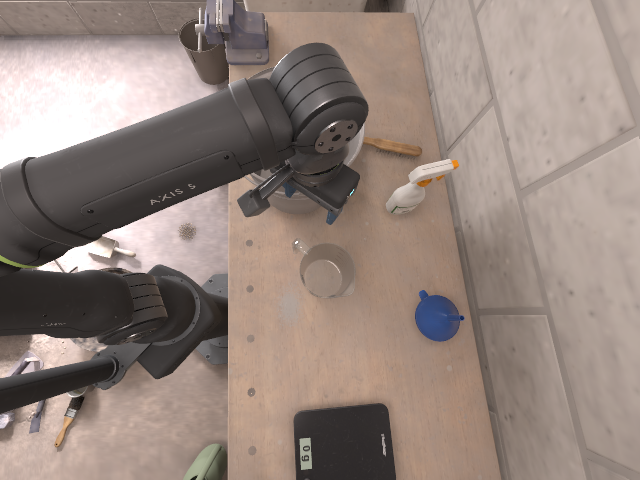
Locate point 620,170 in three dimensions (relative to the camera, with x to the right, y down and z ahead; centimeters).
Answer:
(41.0, -9.5, 41.0)

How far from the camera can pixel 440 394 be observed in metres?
0.73

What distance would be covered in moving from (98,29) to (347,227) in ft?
7.49

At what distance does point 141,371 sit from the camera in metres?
1.49

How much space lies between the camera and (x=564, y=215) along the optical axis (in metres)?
0.50

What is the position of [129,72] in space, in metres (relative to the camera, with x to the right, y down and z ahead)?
(-1.213, -1.067, 1.913)

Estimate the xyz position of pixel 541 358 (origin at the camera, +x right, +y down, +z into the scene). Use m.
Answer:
(0.415, 0.222, 0.563)

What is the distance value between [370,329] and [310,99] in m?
0.64

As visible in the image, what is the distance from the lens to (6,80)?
1846 millimetres

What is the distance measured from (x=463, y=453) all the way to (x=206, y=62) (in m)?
2.10

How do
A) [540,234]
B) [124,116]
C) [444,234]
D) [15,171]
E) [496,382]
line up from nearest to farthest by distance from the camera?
1. [15,171]
2. [540,234]
3. [496,382]
4. [444,234]
5. [124,116]

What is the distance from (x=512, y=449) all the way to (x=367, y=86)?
3.327 feet

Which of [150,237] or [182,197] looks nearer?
[182,197]

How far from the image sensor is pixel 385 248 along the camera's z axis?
0.81m

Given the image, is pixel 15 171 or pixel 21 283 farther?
pixel 21 283

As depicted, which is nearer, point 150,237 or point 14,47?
point 150,237

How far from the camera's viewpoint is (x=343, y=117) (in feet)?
0.78

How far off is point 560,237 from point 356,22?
91.4 centimetres

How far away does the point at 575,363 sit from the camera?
1.618ft

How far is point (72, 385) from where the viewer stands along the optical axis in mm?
580

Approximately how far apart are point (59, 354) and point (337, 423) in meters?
1.56

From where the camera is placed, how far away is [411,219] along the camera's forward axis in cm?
83.5

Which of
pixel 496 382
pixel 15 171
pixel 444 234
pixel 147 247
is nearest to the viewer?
pixel 15 171
